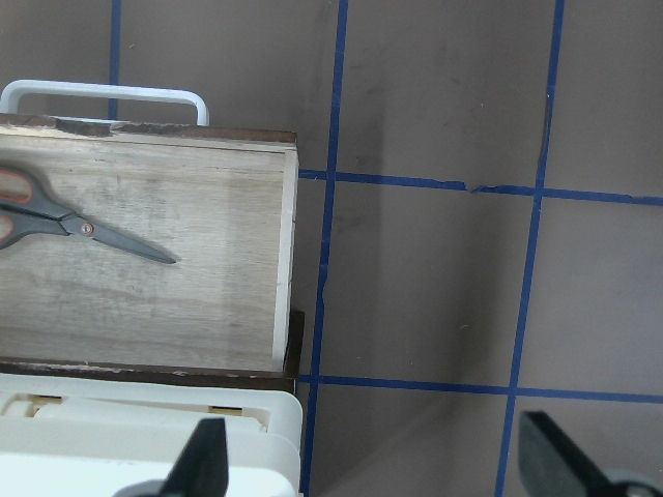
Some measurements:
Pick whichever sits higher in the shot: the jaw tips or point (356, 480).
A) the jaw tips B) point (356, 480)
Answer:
A
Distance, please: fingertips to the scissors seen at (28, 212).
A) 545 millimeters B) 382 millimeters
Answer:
B
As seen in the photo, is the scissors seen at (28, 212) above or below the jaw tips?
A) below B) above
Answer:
B
